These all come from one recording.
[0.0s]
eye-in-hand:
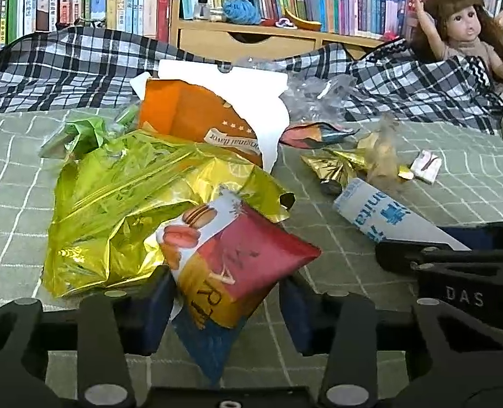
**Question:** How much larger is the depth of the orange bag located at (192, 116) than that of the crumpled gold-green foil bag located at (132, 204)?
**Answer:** 73 mm

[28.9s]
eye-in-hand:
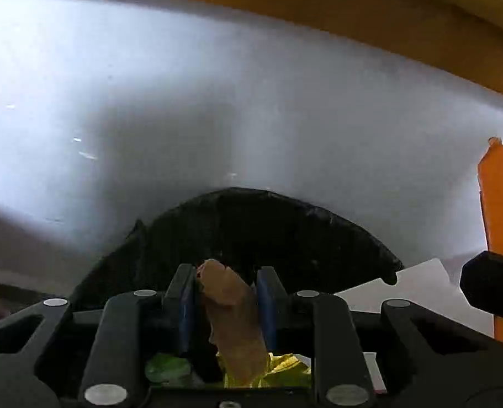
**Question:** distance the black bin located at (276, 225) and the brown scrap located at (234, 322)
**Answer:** 233 mm

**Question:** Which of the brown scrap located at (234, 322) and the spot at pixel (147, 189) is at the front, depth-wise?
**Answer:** the brown scrap located at (234, 322)

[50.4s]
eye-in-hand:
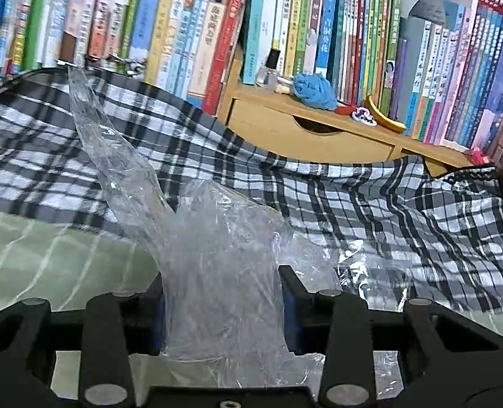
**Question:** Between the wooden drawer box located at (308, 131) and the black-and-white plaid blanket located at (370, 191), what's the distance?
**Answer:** 122 mm

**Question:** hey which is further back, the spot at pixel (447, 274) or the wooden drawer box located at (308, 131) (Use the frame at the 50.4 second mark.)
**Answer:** the wooden drawer box located at (308, 131)

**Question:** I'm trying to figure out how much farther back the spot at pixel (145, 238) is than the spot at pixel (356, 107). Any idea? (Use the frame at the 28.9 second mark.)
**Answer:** 41 mm

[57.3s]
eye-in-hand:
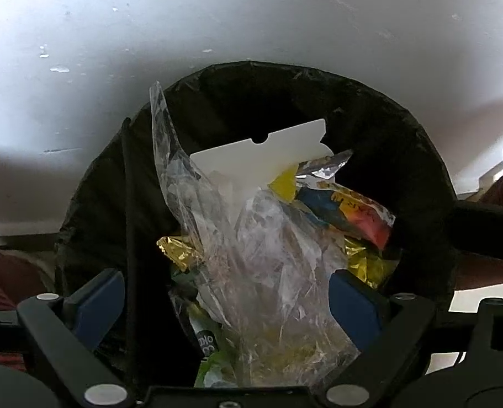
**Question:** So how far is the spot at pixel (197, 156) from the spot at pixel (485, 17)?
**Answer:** 291 mm

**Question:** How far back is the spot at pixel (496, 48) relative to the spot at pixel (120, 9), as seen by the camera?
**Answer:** 86 mm

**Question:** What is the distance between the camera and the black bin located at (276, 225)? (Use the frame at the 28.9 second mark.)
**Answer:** 363 mm

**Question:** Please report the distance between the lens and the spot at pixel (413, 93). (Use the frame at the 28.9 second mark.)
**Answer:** 247 mm

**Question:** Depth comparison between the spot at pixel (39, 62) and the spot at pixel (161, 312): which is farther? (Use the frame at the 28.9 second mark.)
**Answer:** the spot at pixel (39, 62)

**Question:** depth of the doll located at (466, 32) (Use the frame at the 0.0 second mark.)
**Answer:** 592 mm

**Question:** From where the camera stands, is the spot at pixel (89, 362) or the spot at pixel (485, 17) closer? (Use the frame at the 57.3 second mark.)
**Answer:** the spot at pixel (89, 362)

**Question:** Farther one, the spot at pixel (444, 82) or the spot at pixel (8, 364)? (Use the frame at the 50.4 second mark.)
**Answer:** the spot at pixel (444, 82)

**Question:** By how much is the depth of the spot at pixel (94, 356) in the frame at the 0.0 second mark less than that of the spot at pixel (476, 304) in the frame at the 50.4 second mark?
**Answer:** 334 mm

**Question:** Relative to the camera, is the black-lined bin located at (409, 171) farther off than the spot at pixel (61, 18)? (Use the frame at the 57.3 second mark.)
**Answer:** yep

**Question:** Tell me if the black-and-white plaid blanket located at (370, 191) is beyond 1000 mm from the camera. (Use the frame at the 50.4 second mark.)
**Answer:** nope

